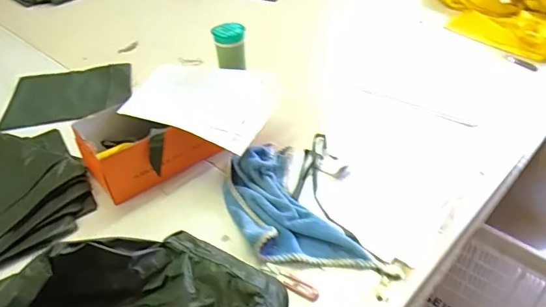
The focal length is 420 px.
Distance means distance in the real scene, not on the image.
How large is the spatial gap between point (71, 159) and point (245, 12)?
3.274ft

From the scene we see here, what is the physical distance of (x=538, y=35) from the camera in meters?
1.254

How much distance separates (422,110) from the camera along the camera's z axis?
103.7cm

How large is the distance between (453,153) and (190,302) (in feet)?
2.099

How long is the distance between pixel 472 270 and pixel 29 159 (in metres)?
1.346

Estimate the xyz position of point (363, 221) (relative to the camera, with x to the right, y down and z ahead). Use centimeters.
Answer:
(16.4, 12.3, 76.2)

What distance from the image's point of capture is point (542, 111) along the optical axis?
41.78 inches

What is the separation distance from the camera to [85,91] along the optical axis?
3.800 ft

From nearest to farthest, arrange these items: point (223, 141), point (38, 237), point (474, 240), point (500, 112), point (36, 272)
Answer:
1. point (36, 272)
2. point (38, 237)
3. point (223, 141)
4. point (500, 112)
5. point (474, 240)

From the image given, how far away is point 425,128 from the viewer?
3.229ft

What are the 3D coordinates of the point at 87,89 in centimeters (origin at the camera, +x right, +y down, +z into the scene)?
(-51.2, -17.7, 116.9)

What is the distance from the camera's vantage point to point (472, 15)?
1.438 meters

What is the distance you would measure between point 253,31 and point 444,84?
68.0 cm

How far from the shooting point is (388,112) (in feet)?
3.346

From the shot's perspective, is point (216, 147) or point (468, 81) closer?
point (216, 147)

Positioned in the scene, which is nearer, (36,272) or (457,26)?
(36,272)

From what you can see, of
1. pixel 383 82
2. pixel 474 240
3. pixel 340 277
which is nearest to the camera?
pixel 340 277

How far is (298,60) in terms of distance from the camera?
133.3cm

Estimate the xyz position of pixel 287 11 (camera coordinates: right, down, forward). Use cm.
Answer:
(5.8, -56.1, 166.6)

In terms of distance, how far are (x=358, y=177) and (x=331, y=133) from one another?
0.150m

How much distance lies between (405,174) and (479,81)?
1.678 ft

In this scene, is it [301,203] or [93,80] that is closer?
[301,203]

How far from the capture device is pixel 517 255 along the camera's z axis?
1.281m
